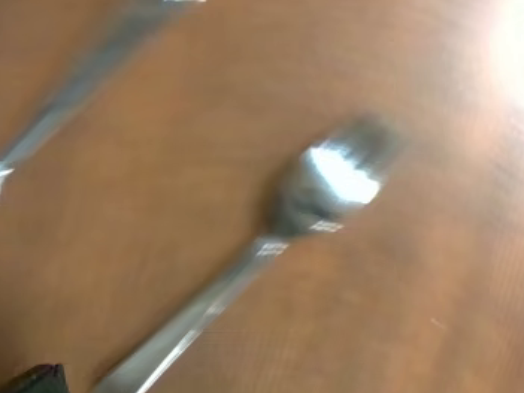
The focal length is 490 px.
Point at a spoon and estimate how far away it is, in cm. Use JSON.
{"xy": [333, 183], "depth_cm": 21.7}
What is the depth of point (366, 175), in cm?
21.6
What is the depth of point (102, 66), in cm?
21.7
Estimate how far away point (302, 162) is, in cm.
21.6
